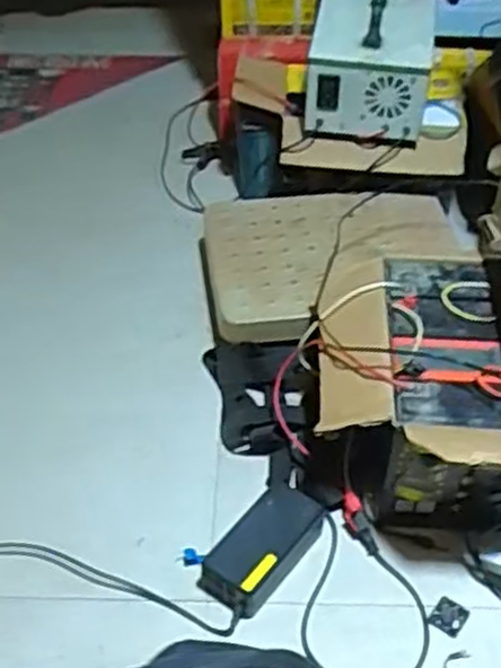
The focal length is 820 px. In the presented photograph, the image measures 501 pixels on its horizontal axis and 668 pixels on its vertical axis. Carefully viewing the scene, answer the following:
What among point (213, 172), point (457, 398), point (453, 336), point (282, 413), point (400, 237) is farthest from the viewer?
point (213, 172)

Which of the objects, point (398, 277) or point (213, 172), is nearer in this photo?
point (398, 277)

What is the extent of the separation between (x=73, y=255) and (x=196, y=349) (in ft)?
0.92

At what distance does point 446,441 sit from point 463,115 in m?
0.76

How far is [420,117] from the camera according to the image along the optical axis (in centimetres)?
135.3

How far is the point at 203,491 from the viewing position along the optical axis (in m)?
1.11

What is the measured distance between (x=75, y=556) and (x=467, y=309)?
0.60 m

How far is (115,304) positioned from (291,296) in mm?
303

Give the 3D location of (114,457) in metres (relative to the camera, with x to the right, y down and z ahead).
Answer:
(-0.195, 0.179, 1.175)

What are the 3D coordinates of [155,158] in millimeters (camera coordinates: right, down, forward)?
(-174, -316, 1561)

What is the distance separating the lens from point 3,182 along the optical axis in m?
1.54

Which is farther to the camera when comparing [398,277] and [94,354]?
[94,354]

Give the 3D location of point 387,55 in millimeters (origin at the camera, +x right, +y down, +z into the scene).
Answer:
(213, -426, 1334)

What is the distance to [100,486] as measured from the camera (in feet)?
3.67

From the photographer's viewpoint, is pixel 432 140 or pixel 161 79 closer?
pixel 432 140

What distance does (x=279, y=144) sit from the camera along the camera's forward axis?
1462 millimetres

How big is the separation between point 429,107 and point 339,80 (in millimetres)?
176

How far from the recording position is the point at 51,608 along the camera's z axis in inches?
38.81

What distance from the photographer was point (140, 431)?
121.8 centimetres

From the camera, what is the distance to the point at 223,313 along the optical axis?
4.152 feet

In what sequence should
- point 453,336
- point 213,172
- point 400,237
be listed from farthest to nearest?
point 213,172 → point 400,237 → point 453,336

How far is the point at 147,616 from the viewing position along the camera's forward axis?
3.201ft

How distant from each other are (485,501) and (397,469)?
130 mm
